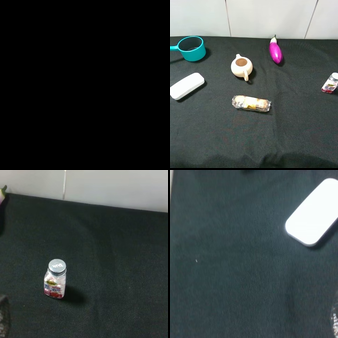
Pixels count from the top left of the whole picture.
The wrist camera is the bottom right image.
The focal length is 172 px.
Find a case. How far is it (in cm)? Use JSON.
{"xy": [318, 212], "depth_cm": 32.1}
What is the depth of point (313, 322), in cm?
26.6
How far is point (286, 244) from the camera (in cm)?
31.4
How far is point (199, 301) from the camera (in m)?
0.306
